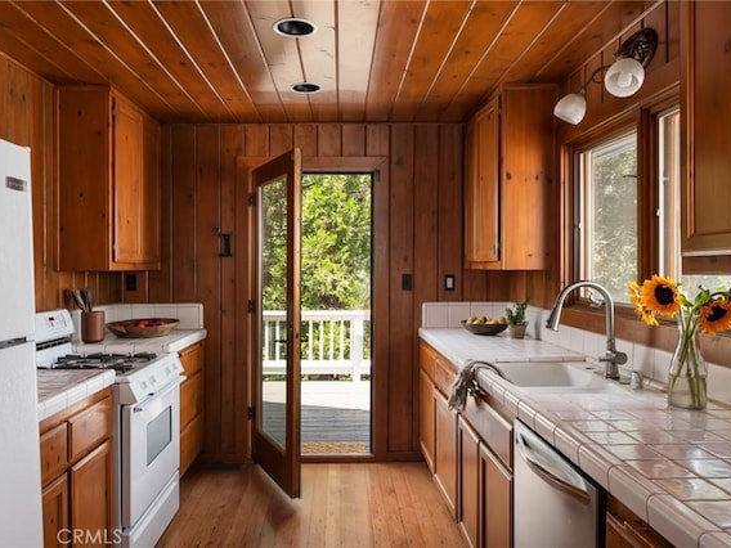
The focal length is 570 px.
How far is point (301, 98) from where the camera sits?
3.32 metres

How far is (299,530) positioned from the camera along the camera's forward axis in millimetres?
2902

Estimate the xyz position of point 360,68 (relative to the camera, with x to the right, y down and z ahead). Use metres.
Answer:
(-0.02, -1.01, 2.80)

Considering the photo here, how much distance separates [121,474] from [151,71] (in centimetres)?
191

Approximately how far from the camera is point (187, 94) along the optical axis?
3.22 m

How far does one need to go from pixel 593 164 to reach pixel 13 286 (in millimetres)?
2560

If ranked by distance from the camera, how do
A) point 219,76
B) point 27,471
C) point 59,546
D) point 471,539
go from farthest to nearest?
point 219,76, point 471,539, point 59,546, point 27,471

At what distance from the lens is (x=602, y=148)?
2.73 m

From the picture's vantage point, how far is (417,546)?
274 centimetres

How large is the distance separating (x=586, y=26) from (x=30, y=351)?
7.53 feet

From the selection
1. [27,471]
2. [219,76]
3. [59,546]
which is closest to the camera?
[27,471]

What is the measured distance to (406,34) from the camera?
237 cm

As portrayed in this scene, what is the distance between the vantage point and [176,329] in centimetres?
382

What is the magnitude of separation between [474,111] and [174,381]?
240 centimetres

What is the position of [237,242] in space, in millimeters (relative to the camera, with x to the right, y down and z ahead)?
(-876, -216, 3879)

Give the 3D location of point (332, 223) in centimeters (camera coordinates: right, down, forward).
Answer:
(-43, -66, 737)

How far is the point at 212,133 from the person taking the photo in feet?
12.8

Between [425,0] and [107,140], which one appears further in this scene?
[107,140]

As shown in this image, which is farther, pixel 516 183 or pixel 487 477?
pixel 516 183

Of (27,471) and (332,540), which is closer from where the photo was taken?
(27,471)

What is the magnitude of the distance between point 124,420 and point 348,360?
369 cm

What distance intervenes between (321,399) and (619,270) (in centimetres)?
360

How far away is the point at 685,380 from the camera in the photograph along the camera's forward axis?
5.43ft
